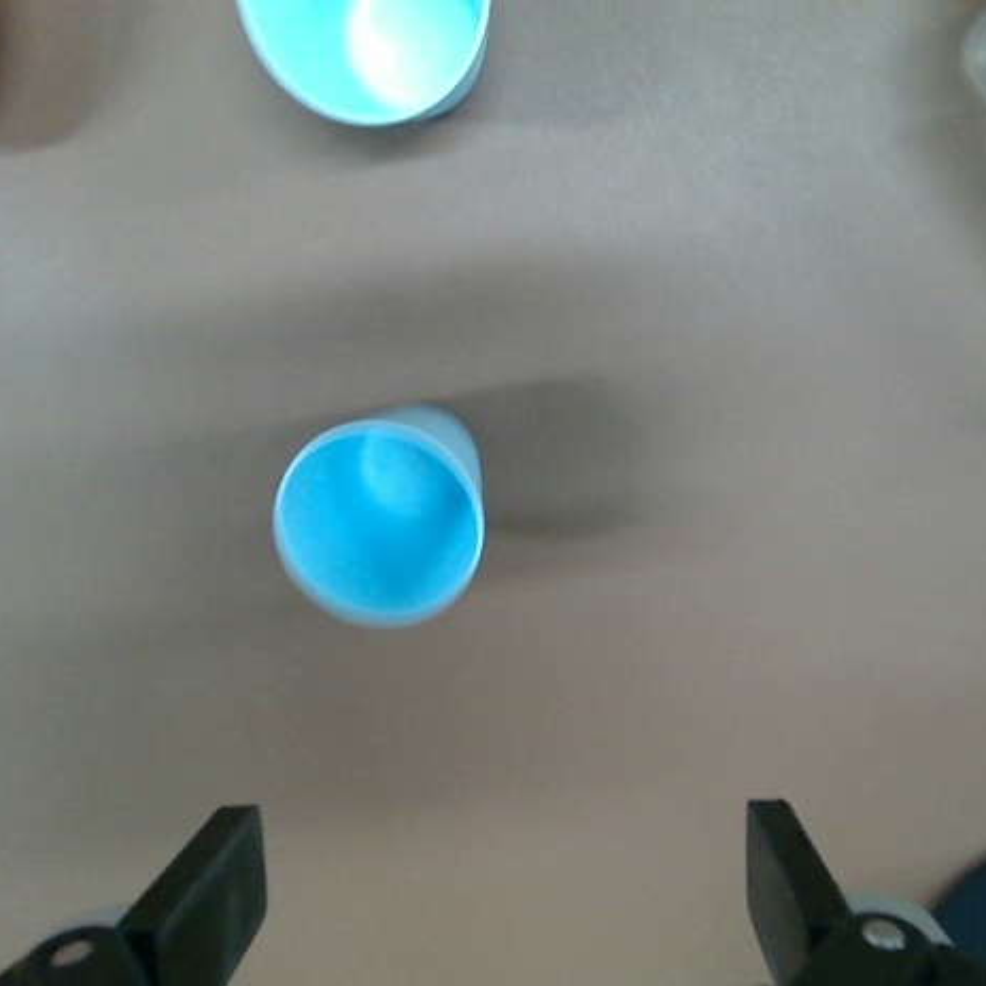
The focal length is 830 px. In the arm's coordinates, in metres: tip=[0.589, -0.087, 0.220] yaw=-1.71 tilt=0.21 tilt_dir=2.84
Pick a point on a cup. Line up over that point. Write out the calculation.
Cup: at (379, 521)
Going straight down, the gripper lands at: (550, 484)
Error right in the picture ≈ -0.076 m
Error up in the picture ≈ -0.012 m
Picture right, in the arm's axes = (cos(yaw), sin(yaw)) = (cos(-1.71), sin(-1.71)) = (-0.139, -0.990)
Picture up, in the arm's axes = (-sin(yaw), cos(yaw)) = (0.990, -0.139)
Move = error right × picture right + error up × picture up = -0.076 × (-0.139, -0.990) + (-0.012) × (0.990, -0.139) = (-0.001, 0.077) m
Goal = tip + move = (0.589, -0.087) + (-0.001, 0.077) = (0.588, -0.010) m
Length of the move = √((-0.001)² + 0.077²) = 0.077 m
Lined up already (within 0.02 m)? 0.077 ≥ 0.02, so no
